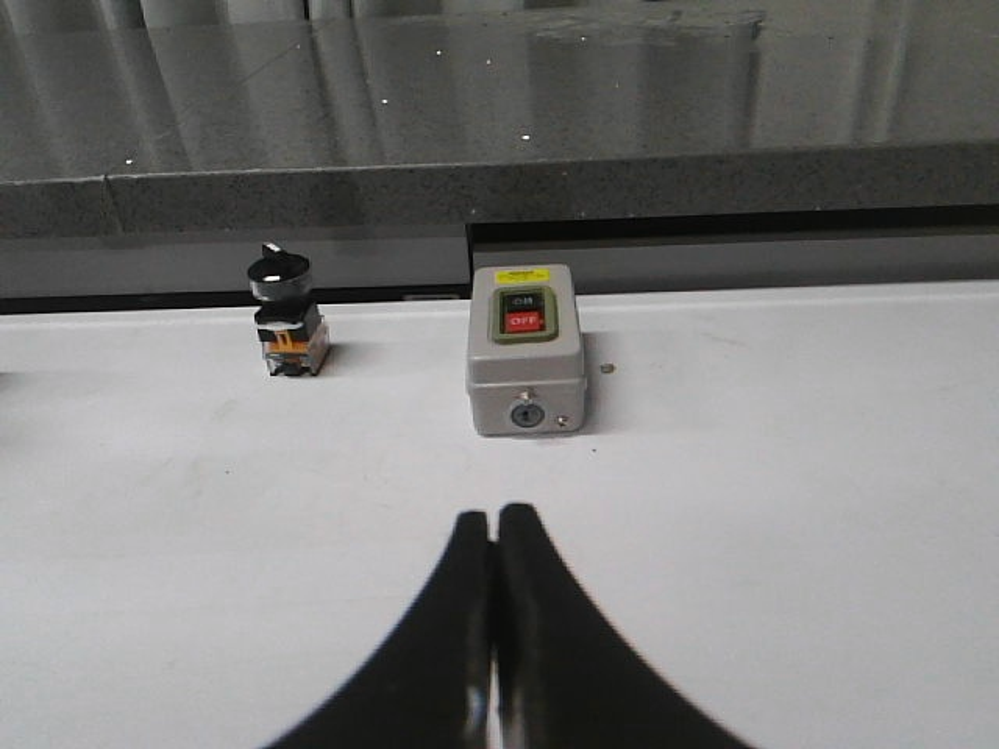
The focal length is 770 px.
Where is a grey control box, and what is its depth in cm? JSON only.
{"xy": [525, 378], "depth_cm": 37.1}
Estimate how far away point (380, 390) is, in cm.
43.6
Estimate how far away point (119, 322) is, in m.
0.527
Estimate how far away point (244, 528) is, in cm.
35.0
